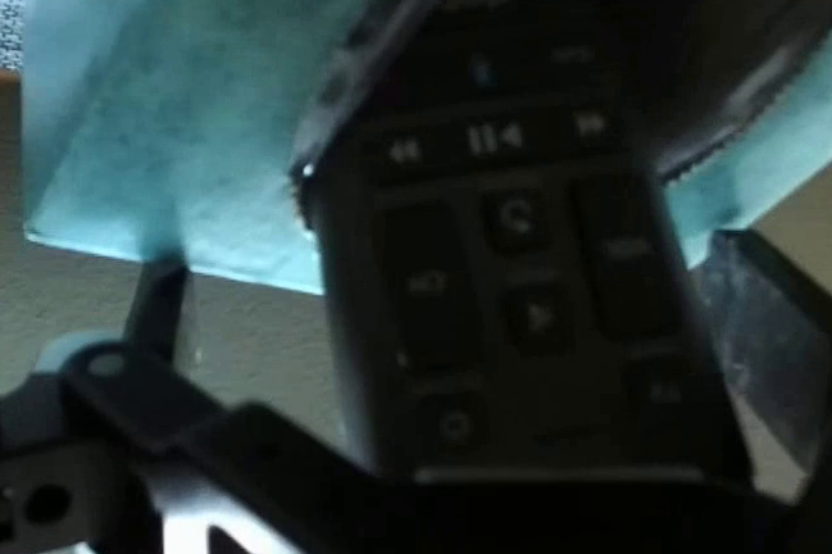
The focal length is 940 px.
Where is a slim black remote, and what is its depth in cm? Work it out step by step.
Pixel: (524, 363)
Endpoints: (329, 304), (659, 194)
Size in the image = sqrt((659 - 329)**2 + (304 - 194)**2) = 348 px
Actual size ~ 4.2 cm
Distance from the camera = focal length * actual size / size in the image = 940 * 4.2 / 348 = 11.3 cm
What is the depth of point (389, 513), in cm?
8.1
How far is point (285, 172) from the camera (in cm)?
13.0
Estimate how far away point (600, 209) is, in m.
0.113
